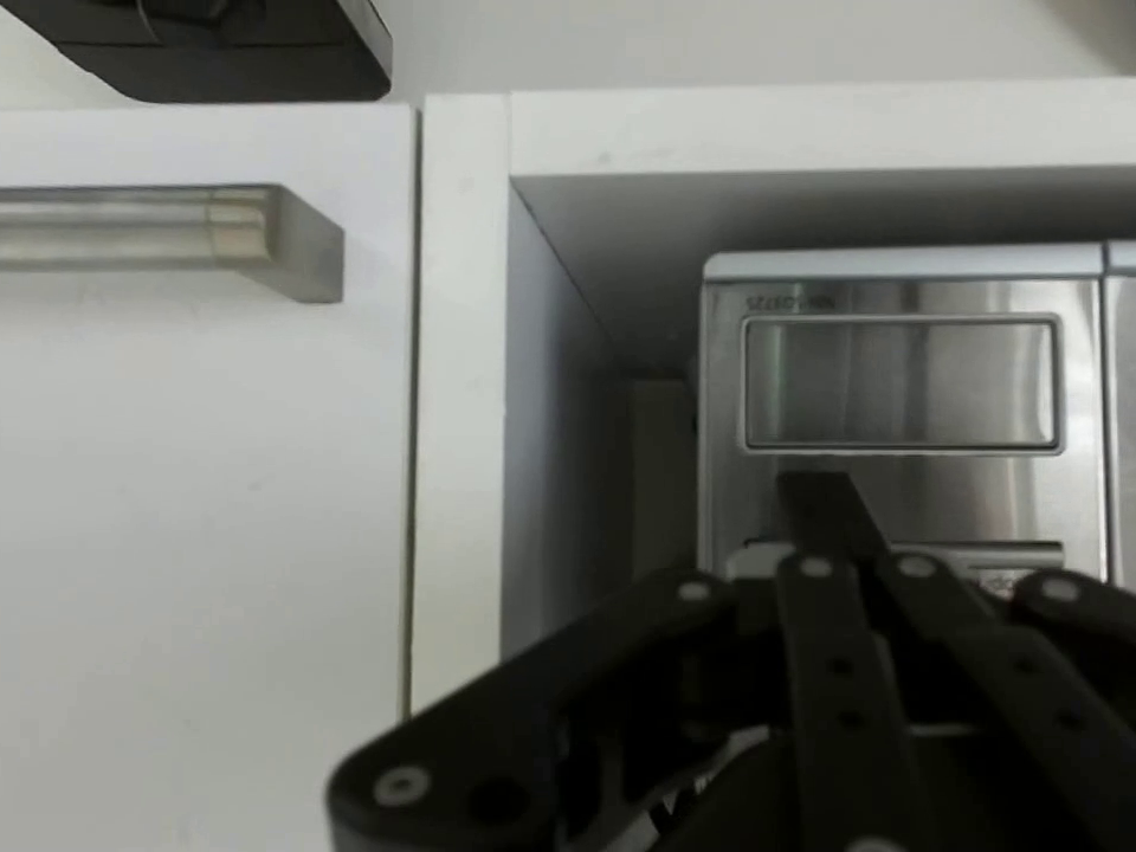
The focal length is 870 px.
distance between the wide rectangular bottom button at (x=901, y=383) and the narrow button bar at (x=982, y=554) (inches): 1.6
gripper opening for the wide rectangular bottom button at (x=901, y=383) (inches): 1.2
longest extent of the wide rectangular bottom button at (x=901, y=383) (inches): 2.7
depth of the cupboard handle at (x=84, y=228) (inches): 6.2
